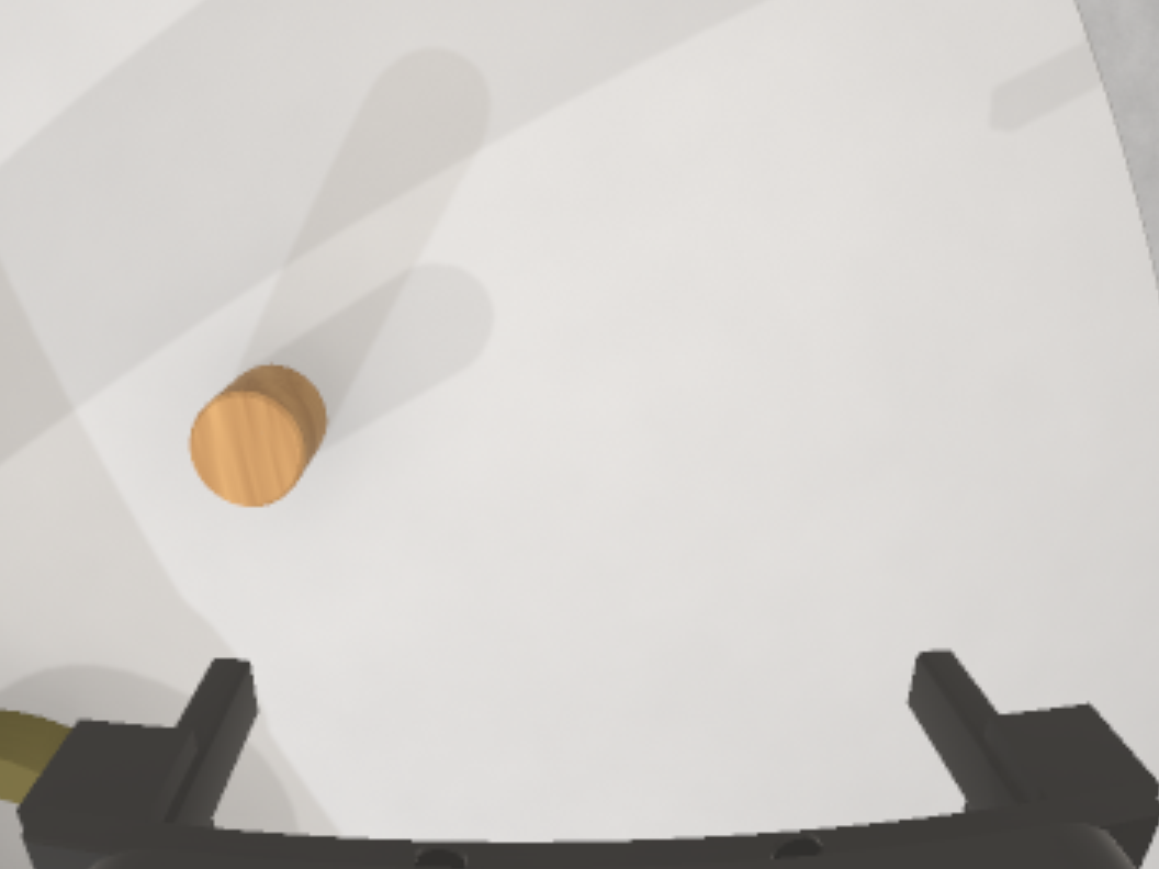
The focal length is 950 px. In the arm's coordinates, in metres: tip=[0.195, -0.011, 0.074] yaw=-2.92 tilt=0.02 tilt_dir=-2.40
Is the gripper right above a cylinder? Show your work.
Cylinder: at (258, 436)
Where the gripper would land: (559, 467)
Gap right in the image ≈ -0.066 m
Gap up in the image ≈ 0.017 m
Image right, in the arm's axes = (cos(yaw), sin(yaw)) = (cos(-2.92), sin(-2.92)) = (-0.976, -0.220)
Image up, in the arm's axes = (-sin(yaw), cos(yaw)) = (0.220, -0.976)
Move = gap right · image right + gap up · image up = -0.066 · (-0.976, -0.220) + 0.017 · (0.220, -0.976) = (0.068, -0.002) m
Target = tip + move = (0.195, -0.011) + (0.068, -0.002) = (0.263, -0.013) m
Distance to move = √(0.068² + (-0.002)²) = 0.068 m
Lined up (within 0.02 m)? 0.068 ≥ 0.02, so no
